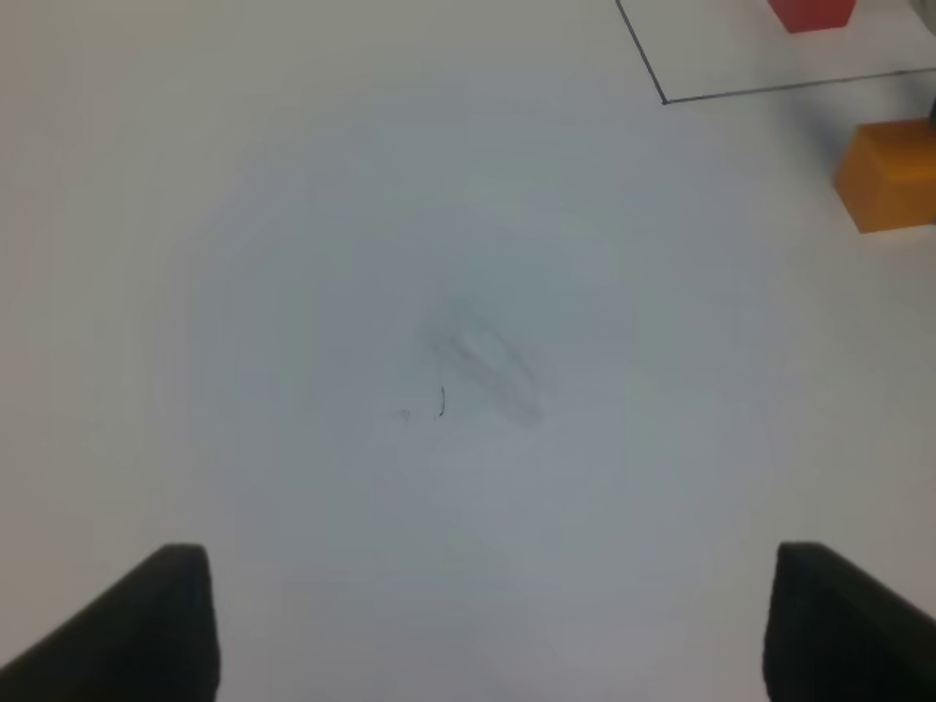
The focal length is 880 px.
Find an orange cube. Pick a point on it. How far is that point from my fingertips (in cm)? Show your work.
Where the fingertips would meet: pixel (500, 572), depth ≈ 12.4 cm
Orange cube: pixel (885, 182), depth ≈ 44.1 cm
Ahead = object depth - fingertip depth = 44.1 - 12.4 = 31.7 cm
Right of the fingertips ≈ 19.9 cm
Down from the fingertips ≈ -11.6 cm
Total distance = sqrt(ahead^2 + right^2 + down^2) = sqrt(31.7^2 + 19.9^2 + (-11.6)^2) = 39.2 cm
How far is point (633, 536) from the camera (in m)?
0.374
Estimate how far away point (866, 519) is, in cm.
37.9
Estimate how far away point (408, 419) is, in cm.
40.3
